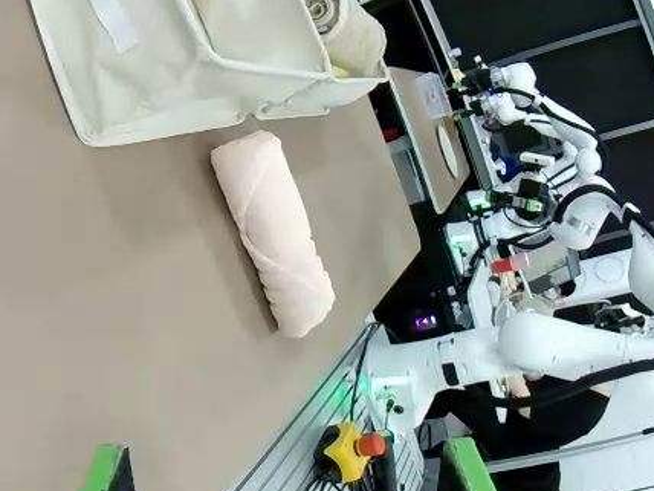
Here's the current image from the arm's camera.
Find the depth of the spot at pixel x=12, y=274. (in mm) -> Maybe 323mm.
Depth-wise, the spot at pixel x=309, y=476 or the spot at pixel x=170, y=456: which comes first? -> The spot at pixel x=170, y=456, by the look of it.
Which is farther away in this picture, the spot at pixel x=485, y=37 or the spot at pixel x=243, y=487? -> I think the spot at pixel x=485, y=37.
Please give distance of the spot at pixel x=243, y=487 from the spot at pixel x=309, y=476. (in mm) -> Best guess: 174mm.
